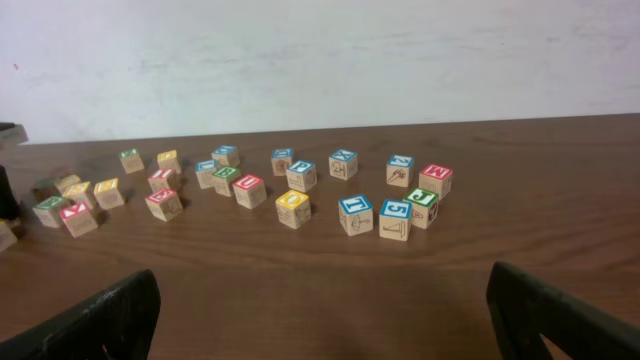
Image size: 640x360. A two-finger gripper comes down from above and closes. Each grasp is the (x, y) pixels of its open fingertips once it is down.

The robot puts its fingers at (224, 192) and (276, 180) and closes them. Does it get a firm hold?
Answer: No

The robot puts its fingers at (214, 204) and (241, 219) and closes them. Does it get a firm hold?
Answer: No

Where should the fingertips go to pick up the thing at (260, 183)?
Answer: [[230, 207], [272, 187]]

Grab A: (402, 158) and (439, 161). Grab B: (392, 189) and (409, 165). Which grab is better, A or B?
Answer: B

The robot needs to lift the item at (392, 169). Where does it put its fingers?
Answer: [[382, 172], [420, 176]]

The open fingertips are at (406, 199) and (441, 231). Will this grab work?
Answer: Yes

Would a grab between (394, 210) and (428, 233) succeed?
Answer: Yes

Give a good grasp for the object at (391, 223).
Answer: [[383, 240], [441, 207]]

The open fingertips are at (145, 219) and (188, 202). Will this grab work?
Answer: Yes

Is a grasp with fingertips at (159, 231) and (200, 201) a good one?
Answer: No

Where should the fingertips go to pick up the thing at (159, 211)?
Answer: [[144, 218], [188, 200]]

